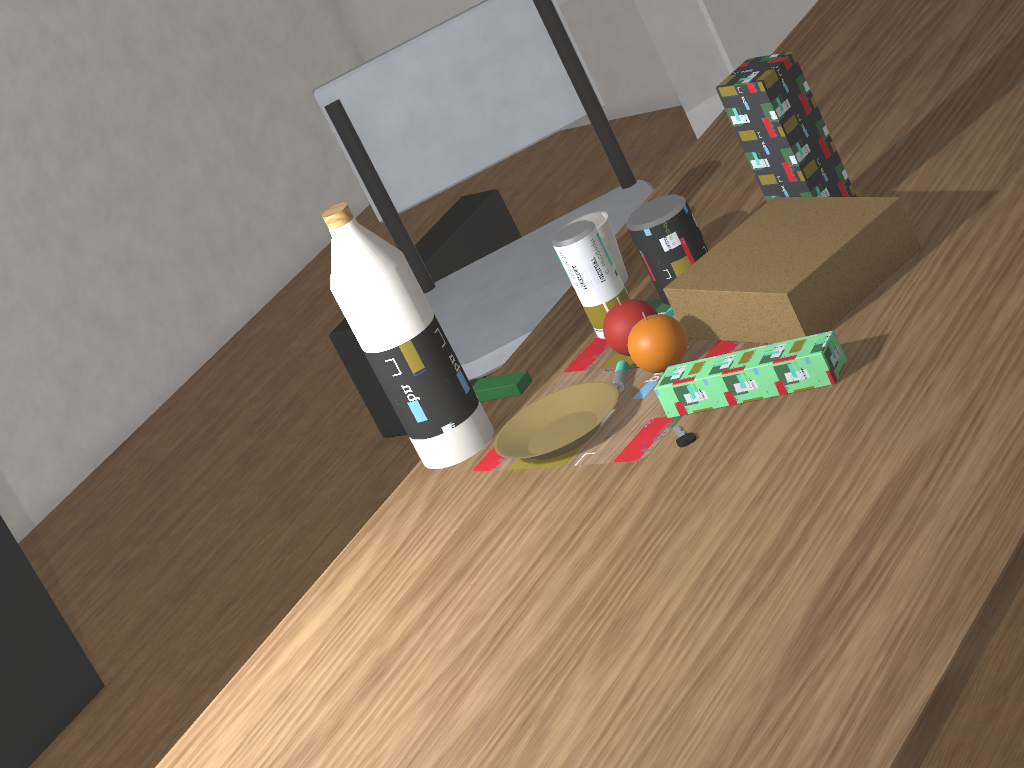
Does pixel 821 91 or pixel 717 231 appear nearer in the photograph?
pixel 717 231

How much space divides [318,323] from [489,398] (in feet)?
9.630

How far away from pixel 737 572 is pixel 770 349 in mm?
364

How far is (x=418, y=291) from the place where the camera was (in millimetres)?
2879

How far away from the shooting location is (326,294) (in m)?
6.087

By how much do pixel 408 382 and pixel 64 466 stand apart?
2.943 m

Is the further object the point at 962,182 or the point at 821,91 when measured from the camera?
the point at 821,91

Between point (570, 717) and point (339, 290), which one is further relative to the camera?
point (339, 290)

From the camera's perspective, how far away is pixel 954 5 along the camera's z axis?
3.500 meters

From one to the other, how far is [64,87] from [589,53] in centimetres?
122.8

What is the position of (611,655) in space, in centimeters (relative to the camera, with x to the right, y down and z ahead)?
(9.0, 24.6, 240.7)

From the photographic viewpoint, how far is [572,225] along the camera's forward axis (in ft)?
9.891

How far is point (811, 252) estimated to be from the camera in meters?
2.827

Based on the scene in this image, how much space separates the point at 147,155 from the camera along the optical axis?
5.974 m

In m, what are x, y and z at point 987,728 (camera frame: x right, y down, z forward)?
(0.620, 0.449, 3.460)

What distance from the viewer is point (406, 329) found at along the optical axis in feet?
9.398

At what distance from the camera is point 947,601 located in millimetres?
2235
